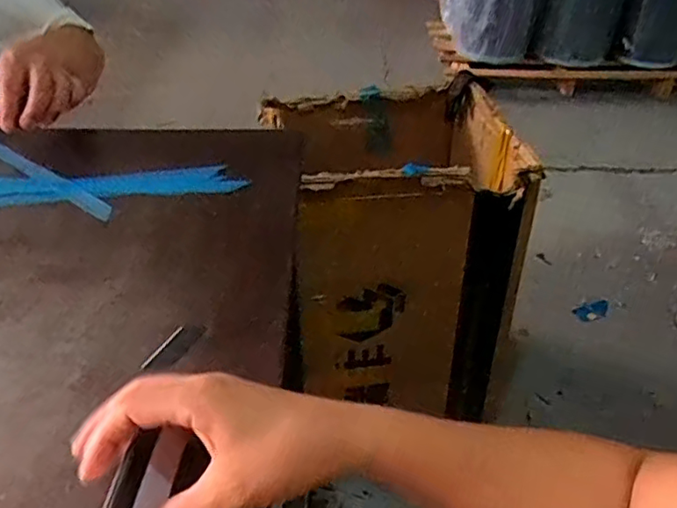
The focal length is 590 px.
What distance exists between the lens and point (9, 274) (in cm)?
49.5

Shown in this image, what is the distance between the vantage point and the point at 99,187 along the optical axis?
60.1 centimetres

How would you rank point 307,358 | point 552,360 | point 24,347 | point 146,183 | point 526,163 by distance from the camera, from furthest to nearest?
1. point 552,360
2. point 307,358
3. point 526,163
4. point 146,183
5. point 24,347

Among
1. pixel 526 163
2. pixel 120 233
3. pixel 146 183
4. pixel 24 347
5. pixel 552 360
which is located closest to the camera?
pixel 24 347

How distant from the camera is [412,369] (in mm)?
1158

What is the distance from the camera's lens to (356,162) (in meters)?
1.389

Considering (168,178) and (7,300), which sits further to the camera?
(168,178)

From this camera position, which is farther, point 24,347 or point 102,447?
point 24,347

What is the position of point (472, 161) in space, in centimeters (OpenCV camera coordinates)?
(28.8, -19.8, 123.8)

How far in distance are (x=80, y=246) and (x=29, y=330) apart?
10.0cm

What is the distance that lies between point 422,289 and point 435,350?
0.153 metres

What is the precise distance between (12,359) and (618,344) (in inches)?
63.71

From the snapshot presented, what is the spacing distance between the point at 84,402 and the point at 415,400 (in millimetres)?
890

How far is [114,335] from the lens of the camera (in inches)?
17.59

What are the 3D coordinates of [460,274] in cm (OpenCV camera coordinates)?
(22.3, 3.7, 105.9)

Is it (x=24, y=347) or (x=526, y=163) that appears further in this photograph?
(x=526, y=163)

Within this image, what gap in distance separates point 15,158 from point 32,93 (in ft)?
0.236

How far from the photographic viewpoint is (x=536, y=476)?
1.061 ft

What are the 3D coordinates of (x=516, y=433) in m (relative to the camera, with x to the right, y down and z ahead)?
(0.108, 0.109, 0.350)

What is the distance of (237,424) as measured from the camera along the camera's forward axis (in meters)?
0.300

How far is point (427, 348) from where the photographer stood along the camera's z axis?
3.746ft

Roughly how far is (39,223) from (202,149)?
0.705 feet

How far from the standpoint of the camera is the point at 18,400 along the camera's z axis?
399mm
